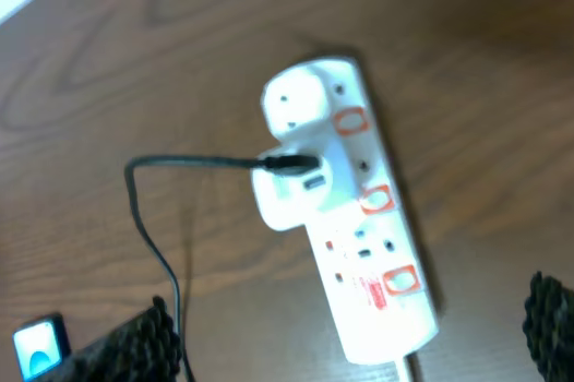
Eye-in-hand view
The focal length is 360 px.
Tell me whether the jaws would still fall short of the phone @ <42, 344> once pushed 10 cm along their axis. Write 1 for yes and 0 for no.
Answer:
1
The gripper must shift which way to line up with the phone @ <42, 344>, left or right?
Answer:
Compared with the jaws, the phone @ <42, 344> is off to the left.
